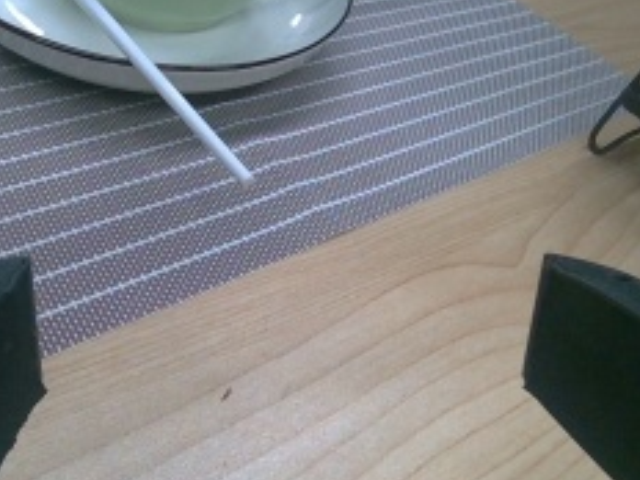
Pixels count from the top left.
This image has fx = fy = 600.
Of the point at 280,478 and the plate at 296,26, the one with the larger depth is the plate at 296,26.
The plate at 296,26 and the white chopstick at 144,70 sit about 0.111 m from each other.
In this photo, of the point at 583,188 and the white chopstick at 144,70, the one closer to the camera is the white chopstick at 144,70.
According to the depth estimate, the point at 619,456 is 0.083 m from the camera.
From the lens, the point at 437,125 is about 0.275 m away.
